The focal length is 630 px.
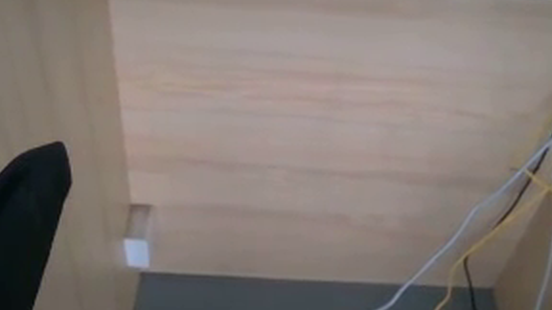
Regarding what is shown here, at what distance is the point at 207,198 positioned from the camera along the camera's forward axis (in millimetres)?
1179

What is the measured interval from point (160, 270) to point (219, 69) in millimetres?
513

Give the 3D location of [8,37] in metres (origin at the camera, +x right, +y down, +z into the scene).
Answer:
(-0.229, -0.100, 0.561)

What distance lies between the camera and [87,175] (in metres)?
0.849

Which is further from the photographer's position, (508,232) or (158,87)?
(508,232)

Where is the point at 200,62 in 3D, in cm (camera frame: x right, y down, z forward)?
(-11.3, -13.6, 97.9)

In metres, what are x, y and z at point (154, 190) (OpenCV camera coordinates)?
(-0.218, 0.067, 1.160)

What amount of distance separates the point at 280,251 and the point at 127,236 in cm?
31.2

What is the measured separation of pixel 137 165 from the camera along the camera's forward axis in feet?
3.664

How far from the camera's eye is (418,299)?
133.0cm

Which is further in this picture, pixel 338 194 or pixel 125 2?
pixel 338 194

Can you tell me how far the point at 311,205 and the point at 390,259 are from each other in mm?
228

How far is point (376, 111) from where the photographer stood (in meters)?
1.050

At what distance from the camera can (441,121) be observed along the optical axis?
3.488 ft

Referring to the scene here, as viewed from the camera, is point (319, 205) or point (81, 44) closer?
point (81, 44)

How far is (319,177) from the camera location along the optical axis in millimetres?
1149

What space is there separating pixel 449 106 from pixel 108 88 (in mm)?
529

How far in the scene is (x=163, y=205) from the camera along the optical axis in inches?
46.80

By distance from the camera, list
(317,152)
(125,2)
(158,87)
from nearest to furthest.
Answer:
(125,2)
(158,87)
(317,152)

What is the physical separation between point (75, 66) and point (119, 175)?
1.088ft

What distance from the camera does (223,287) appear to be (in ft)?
4.293

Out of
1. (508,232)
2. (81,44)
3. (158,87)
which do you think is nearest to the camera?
(81,44)

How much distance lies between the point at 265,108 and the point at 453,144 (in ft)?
1.067
